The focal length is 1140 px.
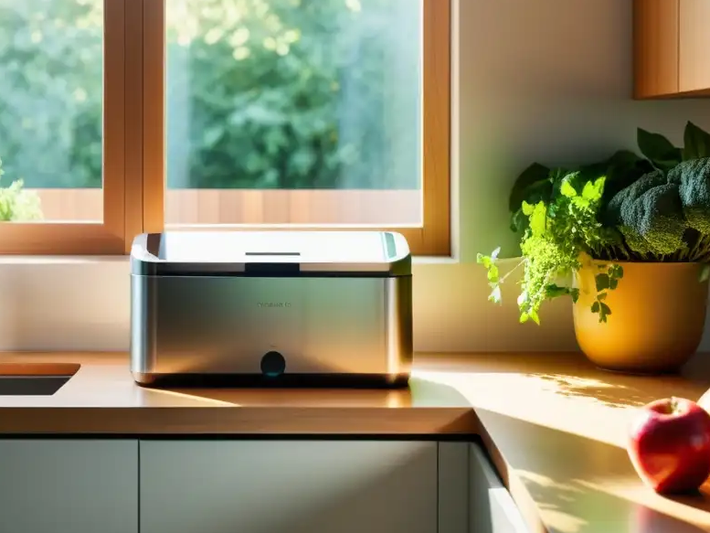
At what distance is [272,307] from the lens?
5.99ft

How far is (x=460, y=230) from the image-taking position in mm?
2281

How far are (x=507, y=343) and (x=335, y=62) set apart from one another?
688 mm

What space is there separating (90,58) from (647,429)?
5.16 ft

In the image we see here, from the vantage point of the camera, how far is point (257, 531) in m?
1.67

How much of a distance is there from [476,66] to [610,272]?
1.90 feet

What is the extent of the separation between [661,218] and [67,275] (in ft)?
3.80

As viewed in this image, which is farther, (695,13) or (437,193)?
(437,193)

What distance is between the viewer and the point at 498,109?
2.29 meters

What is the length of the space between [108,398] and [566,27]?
3.88 feet

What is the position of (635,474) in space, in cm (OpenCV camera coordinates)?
(32, 24, 130)

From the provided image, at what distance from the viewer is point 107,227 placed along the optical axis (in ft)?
7.79

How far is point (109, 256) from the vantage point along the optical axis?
2367mm

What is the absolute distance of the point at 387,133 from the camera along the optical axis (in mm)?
2407

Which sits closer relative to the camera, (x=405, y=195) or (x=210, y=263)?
(x=210, y=263)

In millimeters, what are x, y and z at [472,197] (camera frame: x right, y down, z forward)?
(237, -137, 2282)

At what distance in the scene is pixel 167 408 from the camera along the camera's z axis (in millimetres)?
1665

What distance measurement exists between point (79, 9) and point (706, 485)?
168 cm

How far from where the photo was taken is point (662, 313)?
1.95 metres

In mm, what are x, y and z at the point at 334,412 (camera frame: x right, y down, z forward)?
(-29, 214, 1665)
